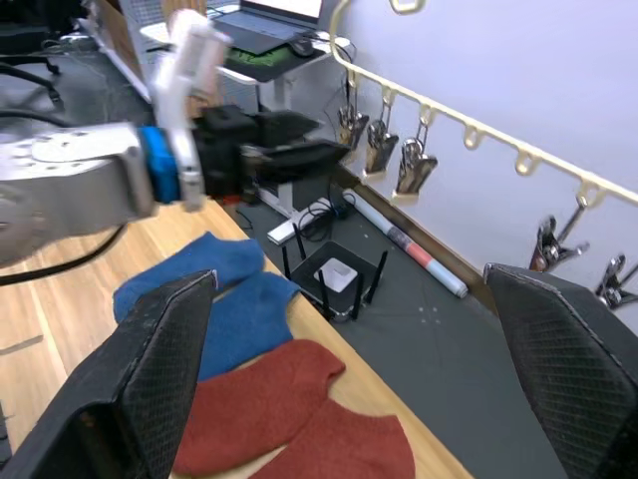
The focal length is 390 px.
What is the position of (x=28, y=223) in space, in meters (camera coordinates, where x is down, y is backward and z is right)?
(-0.007, -0.202, -0.153)

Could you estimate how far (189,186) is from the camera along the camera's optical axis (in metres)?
0.24

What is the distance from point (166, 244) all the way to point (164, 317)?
489mm

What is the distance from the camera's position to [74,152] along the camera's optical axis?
21.0 cm

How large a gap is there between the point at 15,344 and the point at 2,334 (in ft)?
0.08

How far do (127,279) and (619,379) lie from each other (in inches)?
20.29

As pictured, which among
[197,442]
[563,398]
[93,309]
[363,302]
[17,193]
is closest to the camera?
[563,398]

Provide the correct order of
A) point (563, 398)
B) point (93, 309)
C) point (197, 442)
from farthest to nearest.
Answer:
point (93, 309) → point (197, 442) → point (563, 398)

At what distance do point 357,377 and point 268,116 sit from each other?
0.27 meters

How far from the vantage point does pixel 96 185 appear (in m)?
0.21

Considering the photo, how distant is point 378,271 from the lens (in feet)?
3.64

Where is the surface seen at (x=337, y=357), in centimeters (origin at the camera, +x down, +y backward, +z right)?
(12.8, -41.4, 1.9)

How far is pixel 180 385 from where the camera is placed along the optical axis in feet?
0.26

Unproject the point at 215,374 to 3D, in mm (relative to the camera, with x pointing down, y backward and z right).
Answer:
(137, -386, -103)

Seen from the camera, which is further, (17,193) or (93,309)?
(93,309)

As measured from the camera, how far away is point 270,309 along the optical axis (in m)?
0.44

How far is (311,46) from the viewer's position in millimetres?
1049

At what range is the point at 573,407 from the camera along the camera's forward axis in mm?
70

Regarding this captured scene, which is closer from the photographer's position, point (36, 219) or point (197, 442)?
point (36, 219)

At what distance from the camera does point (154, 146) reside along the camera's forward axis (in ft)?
0.77

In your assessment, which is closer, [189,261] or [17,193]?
[17,193]

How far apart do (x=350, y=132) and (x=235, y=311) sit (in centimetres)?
24.0

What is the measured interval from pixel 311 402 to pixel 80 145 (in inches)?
11.42
